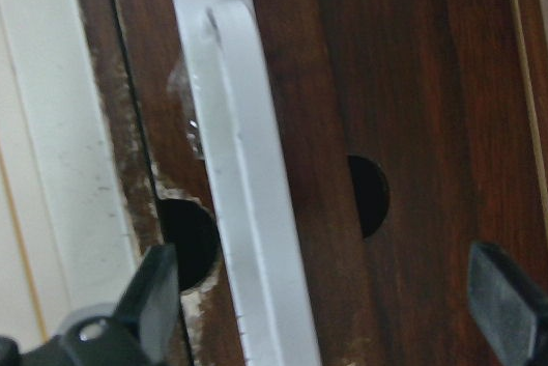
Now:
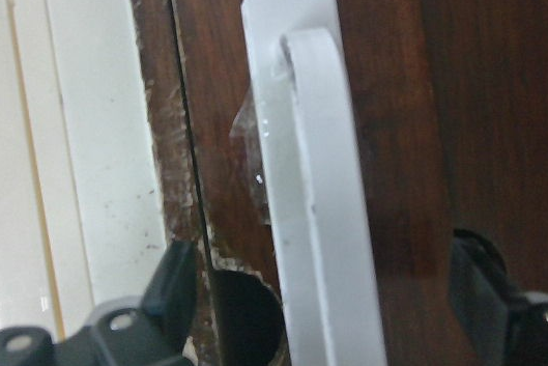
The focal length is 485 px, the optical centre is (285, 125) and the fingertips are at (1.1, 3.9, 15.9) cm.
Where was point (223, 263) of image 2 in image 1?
[167, 194]
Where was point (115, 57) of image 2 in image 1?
[61, 31]
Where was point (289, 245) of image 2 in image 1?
[221, 173]
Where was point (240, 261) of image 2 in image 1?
[182, 191]
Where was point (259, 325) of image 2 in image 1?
[199, 241]
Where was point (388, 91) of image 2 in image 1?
[293, 50]
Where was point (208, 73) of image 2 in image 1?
[146, 40]
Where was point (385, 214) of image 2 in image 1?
[296, 146]
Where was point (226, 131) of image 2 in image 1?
[163, 87]
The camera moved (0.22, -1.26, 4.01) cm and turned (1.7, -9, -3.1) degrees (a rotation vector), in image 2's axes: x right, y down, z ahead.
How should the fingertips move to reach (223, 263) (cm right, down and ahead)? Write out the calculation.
Same point in image 1: (167, 194)
Lens distortion: small
Without the rotation = (167, 194) rotated by (-1.7, 9, 3.1) degrees = (241, 202)
Shift in y = 202 - 263 = -61 px
Pixels from centre = 202 - 125 = 77 px
Depth = (focal length × move down - pixels from centre × move ahead) / shift = (485 × (-1.26) - 77 × 4.01) / (-61) = (-611.1 - 308.77) / (-61) = -919.87 / (-61) = 15.1 cm
Right of the camera = (x - centre x) × depth / focal length = (223 - 285) × 15.1 / 485 = -1.9 cm
Down from the camera = (y - centre y) × depth / focal length = (263 - 125) × 15.1 / 485 = 4.3 cm
From the fingertips = (right, down, depth) - fingertips = (-1.9, 4.3, 15.1) - (1.1, 3.9, 15.9) = (-3.0, 0.4, -0.8) cm
Between the fingers? maybe
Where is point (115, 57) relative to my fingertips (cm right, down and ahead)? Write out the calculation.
Same point in image 1: (61, 31)
Lens distortion: small
Without the rotation = (61, 31) rotated by (-1.7, 9, 3.1) degrees = (153, 41)
Shift in x = 153 - 115 = 38 px
Pixels from centre = 153 - 285 = -132 px
Depth = (focal length × move right - pixels from centre × move ahead) / shift = (485 × 0.22 - (-132) × 4.01) / 38 = (106.7 - (-529.32)) / 38 = 636.02 / 38 = 16.7 cm
Right of the camera = (x - centre x) × depth / focal length = (115 - 285) × 16.7 / 485 = -5.9 cm
Down from the camera = (y - centre y) × depth / focal length = (57 - 125) × 16.7 / 485 = -2.3 cm
From the fingertips = (right, down, depth) - fingertips = (-5.9, -2.3, 16.7) - (1.1, 3.9, 15.9) = (-7.0, -6.2, 0.8) cm
Between the fingers? no
